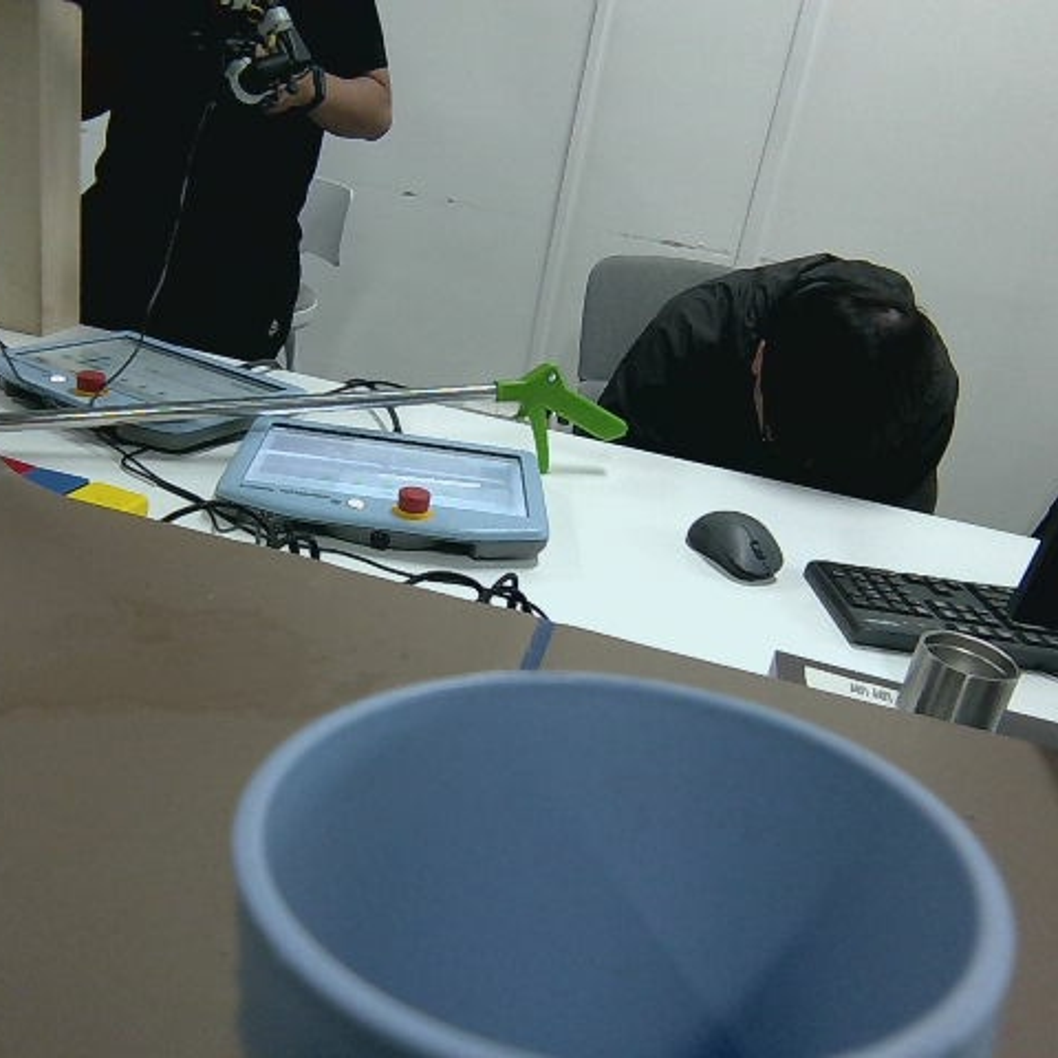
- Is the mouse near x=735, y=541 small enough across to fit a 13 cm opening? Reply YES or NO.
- YES
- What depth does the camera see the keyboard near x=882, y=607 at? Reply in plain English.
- 90.1 cm, roughly.
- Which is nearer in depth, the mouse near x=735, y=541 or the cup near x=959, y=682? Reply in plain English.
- The cup is closer.
